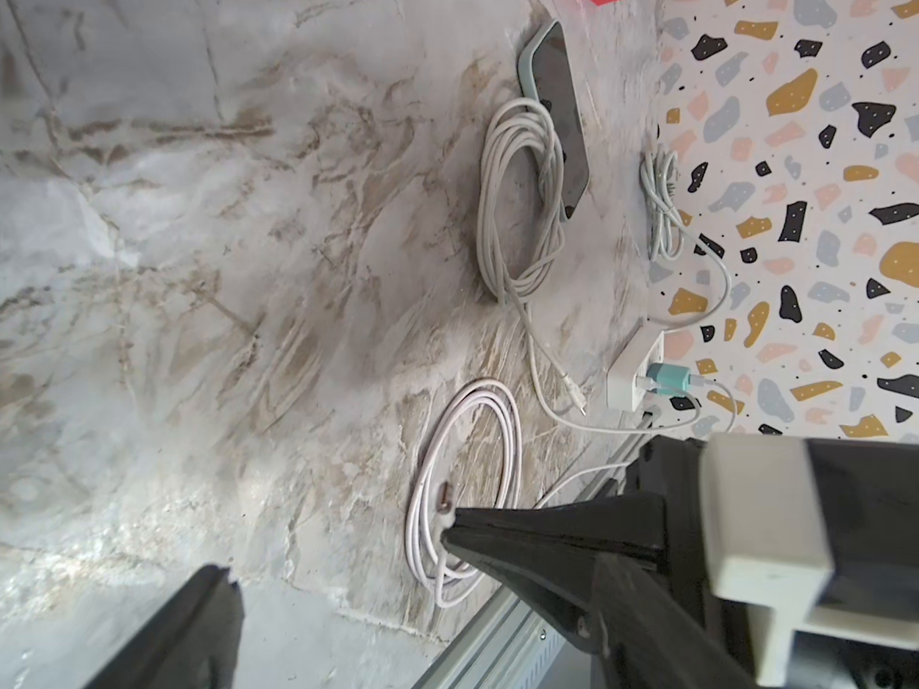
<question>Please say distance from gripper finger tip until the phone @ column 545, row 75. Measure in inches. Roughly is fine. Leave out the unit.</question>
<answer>15</answer>
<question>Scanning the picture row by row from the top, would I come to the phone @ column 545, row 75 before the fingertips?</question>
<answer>yes</answer>
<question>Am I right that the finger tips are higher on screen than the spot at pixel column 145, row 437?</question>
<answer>no</answer>
